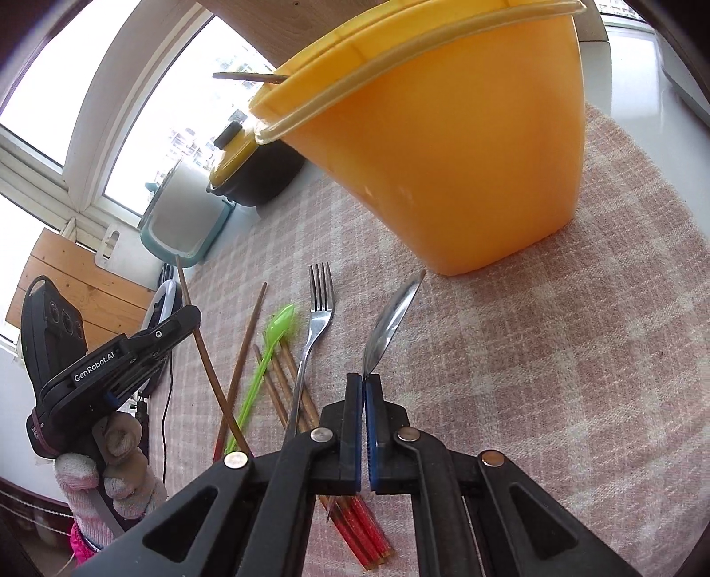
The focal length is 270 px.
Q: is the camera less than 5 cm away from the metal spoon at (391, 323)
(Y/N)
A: N
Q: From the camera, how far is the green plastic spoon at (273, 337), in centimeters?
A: Approximately 21.3 cm.
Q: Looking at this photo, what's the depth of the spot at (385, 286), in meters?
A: Close to 0.180 m.
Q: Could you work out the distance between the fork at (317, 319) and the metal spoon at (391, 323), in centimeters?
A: I'd say 9.2 cm.
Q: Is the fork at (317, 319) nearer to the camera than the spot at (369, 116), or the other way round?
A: The spot at (369, 116).
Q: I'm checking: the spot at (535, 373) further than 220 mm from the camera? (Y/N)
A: N
